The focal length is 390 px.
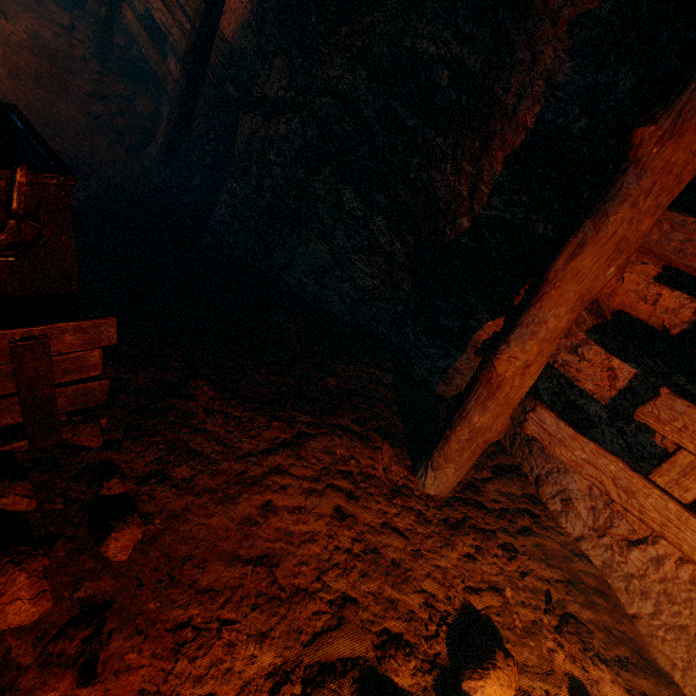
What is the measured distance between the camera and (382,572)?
2531mm

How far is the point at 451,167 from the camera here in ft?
10.6

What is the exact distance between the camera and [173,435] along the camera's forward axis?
8.75ft

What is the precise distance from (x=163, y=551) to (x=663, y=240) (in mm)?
3178

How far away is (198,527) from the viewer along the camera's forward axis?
2332 millimetres

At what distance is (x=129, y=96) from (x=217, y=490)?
6498 millimetres

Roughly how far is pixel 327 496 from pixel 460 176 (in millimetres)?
2698

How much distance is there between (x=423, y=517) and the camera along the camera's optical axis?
2962mm

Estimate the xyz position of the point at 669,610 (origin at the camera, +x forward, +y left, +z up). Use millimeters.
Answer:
(2600, -2148, -1750)

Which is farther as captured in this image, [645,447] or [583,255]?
[645,447]

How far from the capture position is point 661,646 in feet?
8.45

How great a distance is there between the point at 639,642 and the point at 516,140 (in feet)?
11.6

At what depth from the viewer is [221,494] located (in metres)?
2.50

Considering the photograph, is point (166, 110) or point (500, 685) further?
point (166, 110)

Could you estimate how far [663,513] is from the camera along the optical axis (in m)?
2.29

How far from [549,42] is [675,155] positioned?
1260mm

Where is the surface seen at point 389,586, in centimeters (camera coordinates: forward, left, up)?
(247, -26, -151)

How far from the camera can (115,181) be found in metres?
5.04

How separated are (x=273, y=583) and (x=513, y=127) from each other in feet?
10.9

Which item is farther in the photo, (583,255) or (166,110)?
(166,110)

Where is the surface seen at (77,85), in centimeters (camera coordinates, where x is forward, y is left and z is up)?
(567, 393, 381)

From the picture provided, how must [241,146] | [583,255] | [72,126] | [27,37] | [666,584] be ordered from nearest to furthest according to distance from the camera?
[583,255]
[666,584]
[241,146]
[72,126]
[27,37]

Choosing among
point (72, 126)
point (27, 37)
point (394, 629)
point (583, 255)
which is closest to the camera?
point (583, 255)
